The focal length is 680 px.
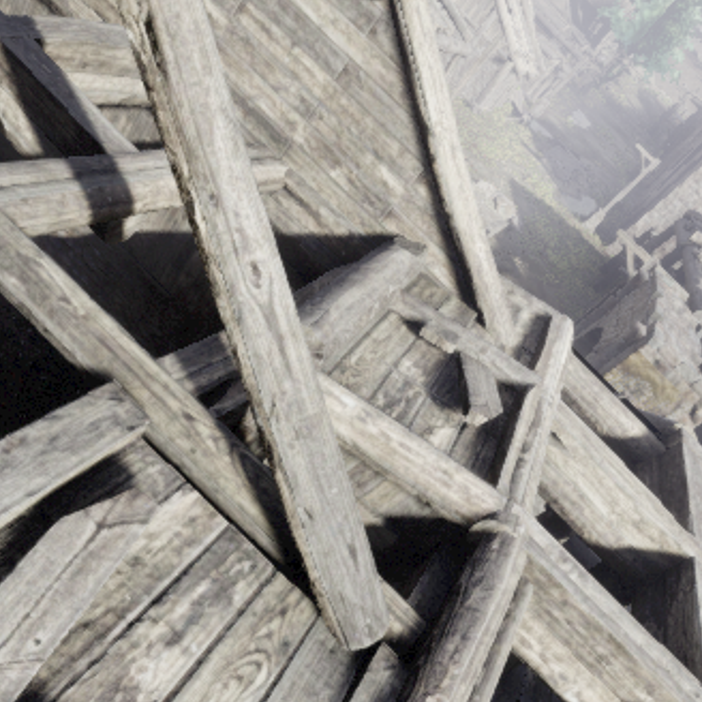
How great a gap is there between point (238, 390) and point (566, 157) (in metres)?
43.0

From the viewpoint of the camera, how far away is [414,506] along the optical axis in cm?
561

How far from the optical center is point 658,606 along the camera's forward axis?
22.2ft

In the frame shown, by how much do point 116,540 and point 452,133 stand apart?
19.4ft

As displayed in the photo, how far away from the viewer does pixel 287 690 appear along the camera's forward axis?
394 cm

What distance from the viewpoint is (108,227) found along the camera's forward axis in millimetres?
6715

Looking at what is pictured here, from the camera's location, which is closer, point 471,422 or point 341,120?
point 471,422

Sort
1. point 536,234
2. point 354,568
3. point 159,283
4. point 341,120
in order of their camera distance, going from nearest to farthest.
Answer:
point 354,568
point 341,120
point 159,283
point 536,234

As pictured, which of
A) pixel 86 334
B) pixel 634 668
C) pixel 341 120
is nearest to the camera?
pixel 86 334

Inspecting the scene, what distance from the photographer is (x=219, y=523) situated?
4.48 m

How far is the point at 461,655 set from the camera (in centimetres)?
439

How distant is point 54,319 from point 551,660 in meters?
4.57

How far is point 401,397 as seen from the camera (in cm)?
618

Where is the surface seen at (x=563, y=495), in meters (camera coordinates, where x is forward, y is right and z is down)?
(7.23, 2.30, 1.55)

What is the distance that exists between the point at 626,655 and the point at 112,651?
3.85 metres

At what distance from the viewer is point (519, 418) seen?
6428 millimetres

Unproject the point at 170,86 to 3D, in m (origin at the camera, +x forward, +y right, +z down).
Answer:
(3.61, -0.93, -1.37)

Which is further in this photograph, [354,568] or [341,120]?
[341,120]

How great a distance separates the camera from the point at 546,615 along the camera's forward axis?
5.35 meters

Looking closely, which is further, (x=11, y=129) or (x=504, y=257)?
(x=504, y=257)

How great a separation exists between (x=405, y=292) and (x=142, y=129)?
462cm

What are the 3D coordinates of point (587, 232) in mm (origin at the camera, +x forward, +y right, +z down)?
(36254, 12725, -6339)

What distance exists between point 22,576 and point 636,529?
6001 mm
